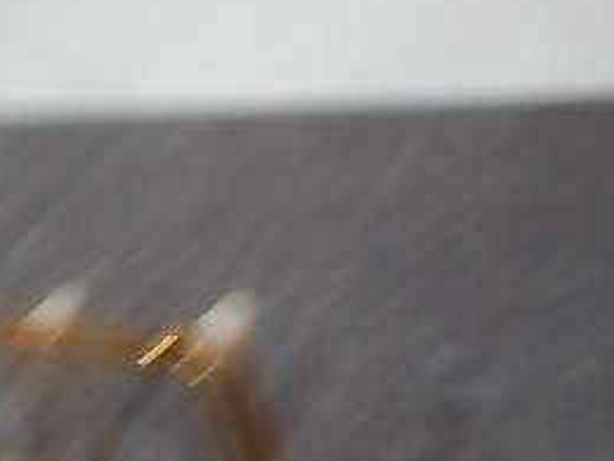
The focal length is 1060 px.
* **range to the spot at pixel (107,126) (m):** 0.886
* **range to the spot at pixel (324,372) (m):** 0.575
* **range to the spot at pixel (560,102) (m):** 0.755
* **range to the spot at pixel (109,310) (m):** 0.665
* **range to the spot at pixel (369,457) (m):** 0.517
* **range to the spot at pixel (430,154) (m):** 0.738
